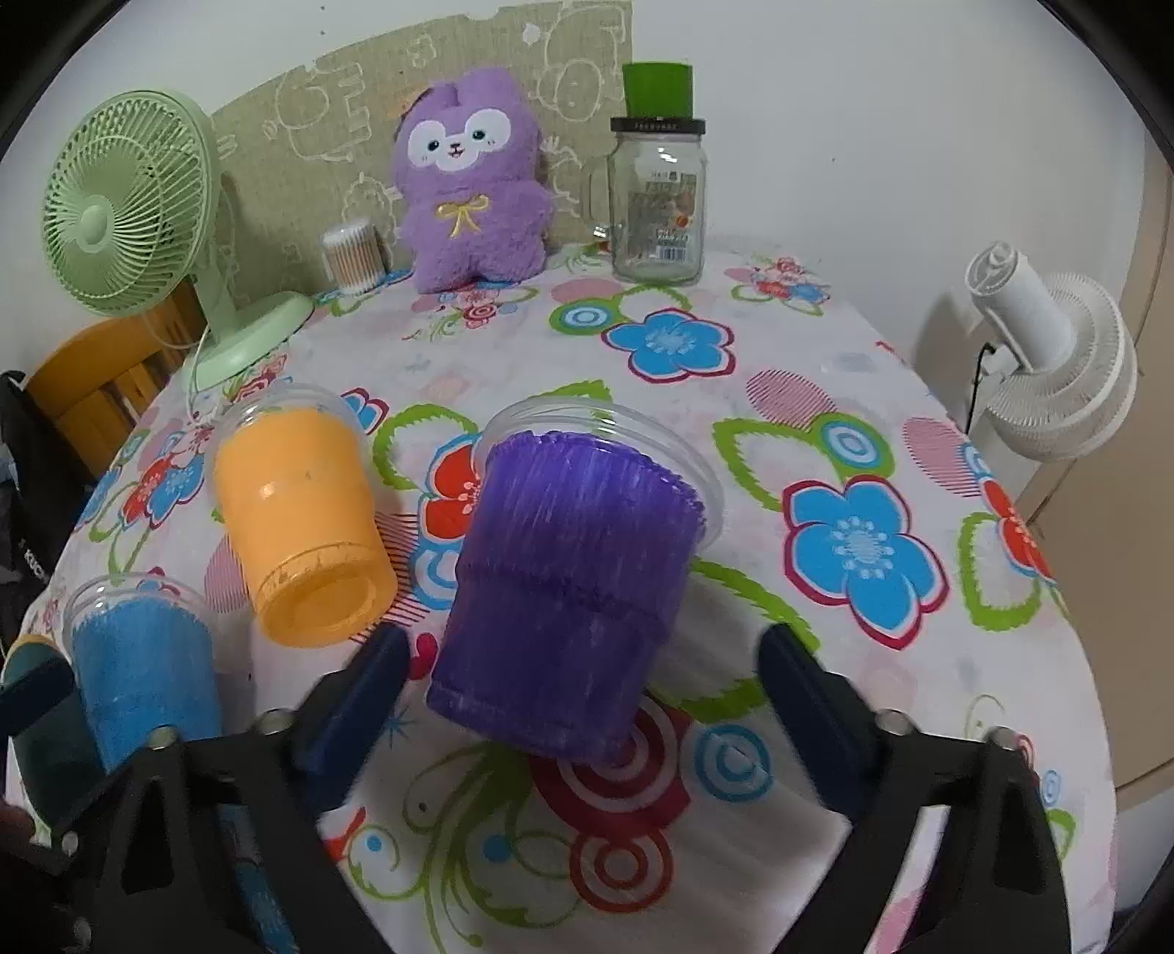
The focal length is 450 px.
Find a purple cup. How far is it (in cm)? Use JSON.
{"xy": [596, 508], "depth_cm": 10.1}
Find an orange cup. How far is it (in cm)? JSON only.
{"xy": [295, 501], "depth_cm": 12.5}
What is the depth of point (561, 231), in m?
0.414
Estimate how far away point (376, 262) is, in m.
0.390
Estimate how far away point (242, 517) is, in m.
0.123
